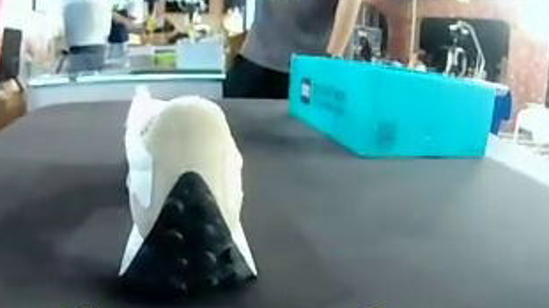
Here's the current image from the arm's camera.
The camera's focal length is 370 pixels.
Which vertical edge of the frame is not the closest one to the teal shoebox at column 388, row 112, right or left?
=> Left
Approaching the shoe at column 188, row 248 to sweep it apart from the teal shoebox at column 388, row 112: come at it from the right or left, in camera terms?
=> Right
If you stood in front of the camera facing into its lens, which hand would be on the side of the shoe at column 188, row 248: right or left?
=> Right
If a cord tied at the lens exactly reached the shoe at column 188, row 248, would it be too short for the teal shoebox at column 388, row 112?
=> Yes
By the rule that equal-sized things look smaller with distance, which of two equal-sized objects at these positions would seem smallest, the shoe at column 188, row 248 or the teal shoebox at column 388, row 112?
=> The teal shoebox
